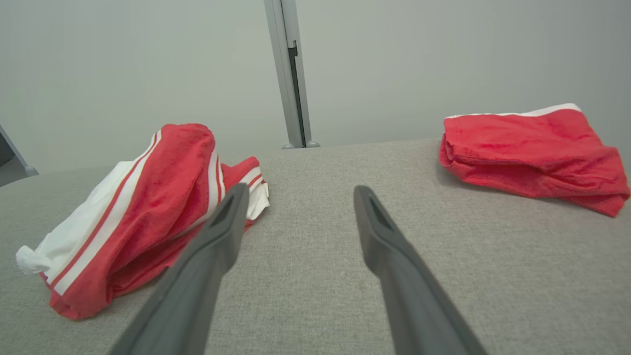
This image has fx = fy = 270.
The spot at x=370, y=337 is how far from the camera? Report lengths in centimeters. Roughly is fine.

approx. 17 cm

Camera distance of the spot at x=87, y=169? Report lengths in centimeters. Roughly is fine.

approx. 48 cm

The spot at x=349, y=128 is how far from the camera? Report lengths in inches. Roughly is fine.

approx. 28 in

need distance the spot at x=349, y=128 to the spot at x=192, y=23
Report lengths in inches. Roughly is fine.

approx. 18 in

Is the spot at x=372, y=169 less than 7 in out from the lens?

no

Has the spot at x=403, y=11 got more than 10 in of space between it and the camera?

yes

